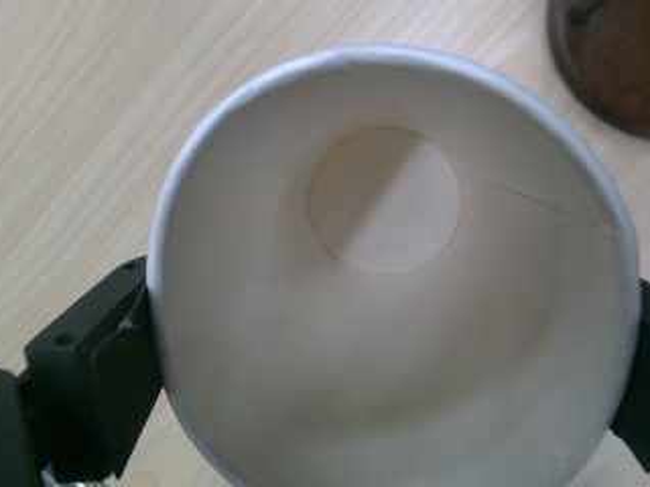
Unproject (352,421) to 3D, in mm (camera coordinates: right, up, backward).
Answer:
(6, -38, -95)

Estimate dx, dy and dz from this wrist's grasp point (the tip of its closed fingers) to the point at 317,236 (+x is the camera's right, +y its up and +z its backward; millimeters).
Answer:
(-11, 10, -70)

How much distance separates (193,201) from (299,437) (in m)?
0.05

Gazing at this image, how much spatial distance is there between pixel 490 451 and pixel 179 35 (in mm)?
209

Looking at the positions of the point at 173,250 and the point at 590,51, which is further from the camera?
the point at 590,51

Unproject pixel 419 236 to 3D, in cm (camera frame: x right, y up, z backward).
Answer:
(3.7, 0.3, -17.6)

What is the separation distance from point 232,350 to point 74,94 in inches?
7.35

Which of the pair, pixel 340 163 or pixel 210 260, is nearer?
pixel 210 260

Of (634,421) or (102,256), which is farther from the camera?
(102,256)

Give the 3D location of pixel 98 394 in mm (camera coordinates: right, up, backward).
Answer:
(-32, -21, -62)

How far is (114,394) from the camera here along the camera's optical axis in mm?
65

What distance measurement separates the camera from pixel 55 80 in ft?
0.70

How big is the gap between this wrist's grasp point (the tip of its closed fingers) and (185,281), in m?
0.05

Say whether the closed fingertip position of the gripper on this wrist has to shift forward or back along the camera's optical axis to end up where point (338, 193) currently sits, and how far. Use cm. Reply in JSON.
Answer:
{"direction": "forward", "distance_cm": 6.6}

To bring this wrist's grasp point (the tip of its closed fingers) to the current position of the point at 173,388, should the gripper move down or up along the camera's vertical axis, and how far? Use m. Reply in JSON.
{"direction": "down", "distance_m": 0.018}

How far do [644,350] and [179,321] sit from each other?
7.6 centimetres

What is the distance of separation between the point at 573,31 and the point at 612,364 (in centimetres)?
15.5

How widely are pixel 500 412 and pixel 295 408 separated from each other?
0.04 m

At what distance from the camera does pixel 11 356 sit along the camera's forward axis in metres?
0.23

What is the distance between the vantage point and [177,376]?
7.7 centimetres

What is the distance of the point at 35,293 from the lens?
224 mm

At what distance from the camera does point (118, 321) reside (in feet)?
0.23

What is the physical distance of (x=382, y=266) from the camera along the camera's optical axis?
183 mm

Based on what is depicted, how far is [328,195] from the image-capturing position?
0.18m

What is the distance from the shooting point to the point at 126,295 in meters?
0.07

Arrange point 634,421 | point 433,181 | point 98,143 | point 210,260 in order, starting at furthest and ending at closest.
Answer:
point 98,143, point 433,181, point 210,260, point 634,421

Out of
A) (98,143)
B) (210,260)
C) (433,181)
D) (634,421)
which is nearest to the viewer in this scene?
(634,421)
